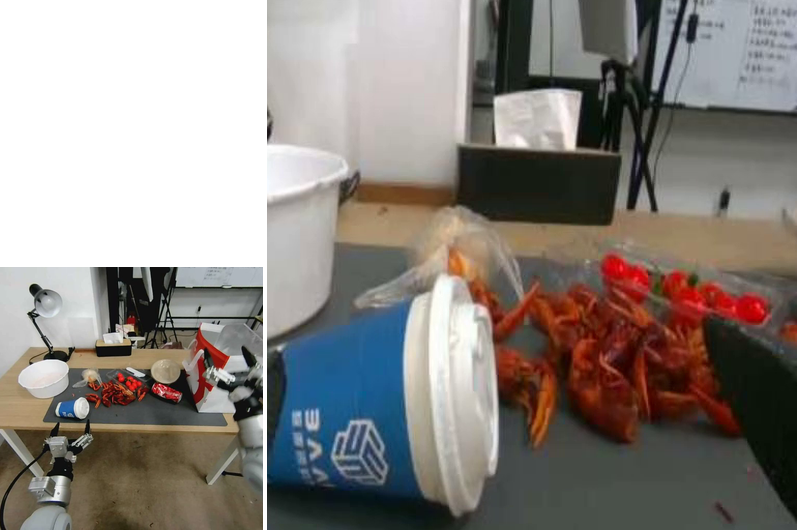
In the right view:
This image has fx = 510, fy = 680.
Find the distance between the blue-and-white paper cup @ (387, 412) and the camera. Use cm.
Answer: 21.0cm
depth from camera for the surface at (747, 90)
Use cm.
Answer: 259.4cm
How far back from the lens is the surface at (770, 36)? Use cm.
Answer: 254.3cm
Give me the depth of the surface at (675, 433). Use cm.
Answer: 33.3cm
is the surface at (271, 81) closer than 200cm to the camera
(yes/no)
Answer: Yes
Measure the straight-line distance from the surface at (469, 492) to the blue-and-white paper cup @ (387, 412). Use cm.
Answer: 4.7cm
